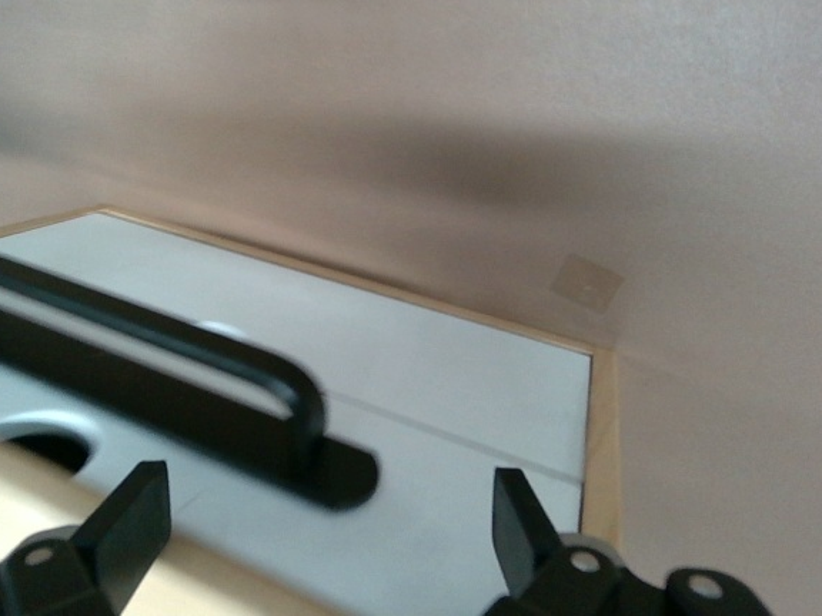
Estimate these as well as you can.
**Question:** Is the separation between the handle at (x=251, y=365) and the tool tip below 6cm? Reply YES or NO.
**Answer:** YES

